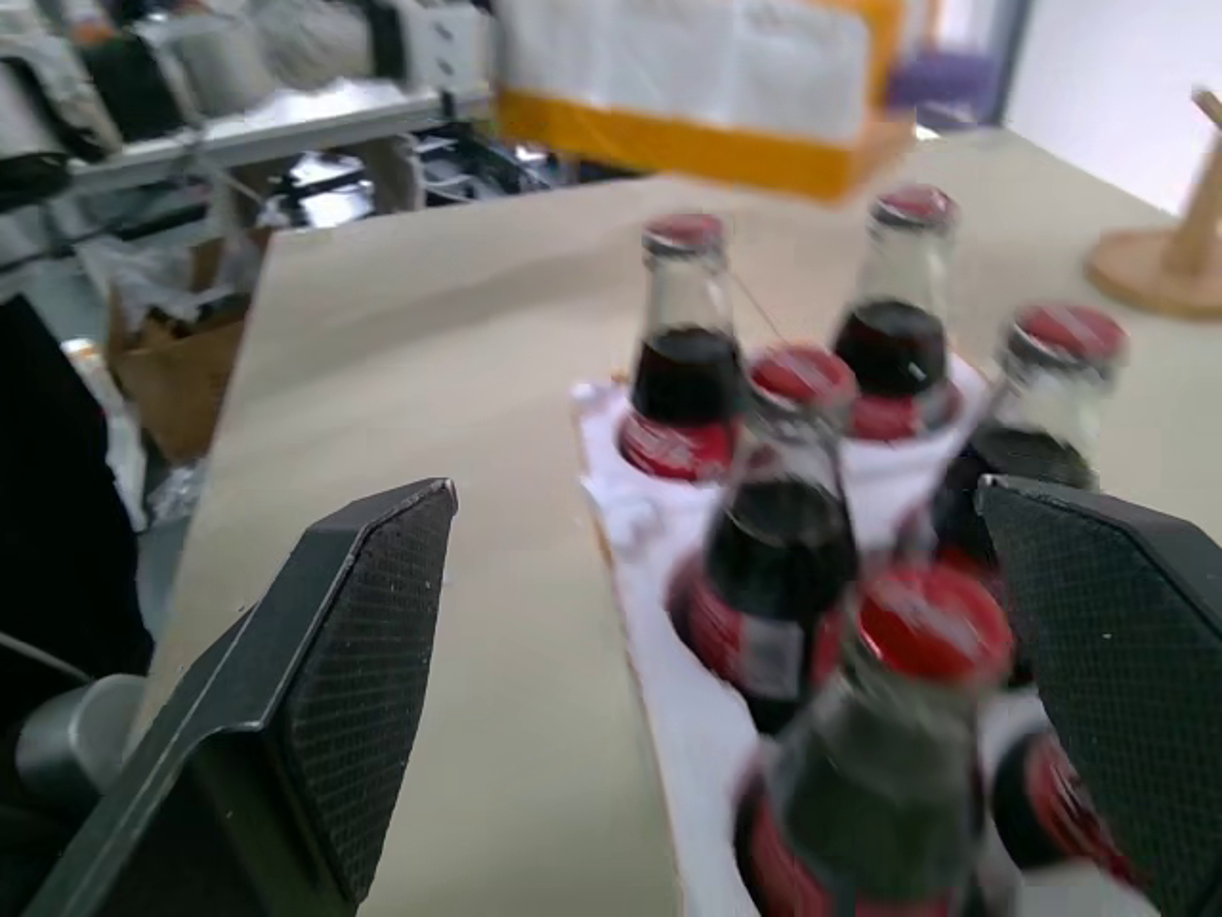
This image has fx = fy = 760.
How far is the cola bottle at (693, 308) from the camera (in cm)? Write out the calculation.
Physical size ≈ 9.6 cm
Edges: (672, 479), (705, 215)
Apparent size = sqrt((705 - 672)^2 + (479 - 215)^2) = 266 px
Distance from the camera = focal length * physical size / apparent size = 760 * 9.6 / 266 = 27.4 cm
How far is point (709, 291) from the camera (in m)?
0.268
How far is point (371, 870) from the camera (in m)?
0.069
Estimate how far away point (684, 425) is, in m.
0.280
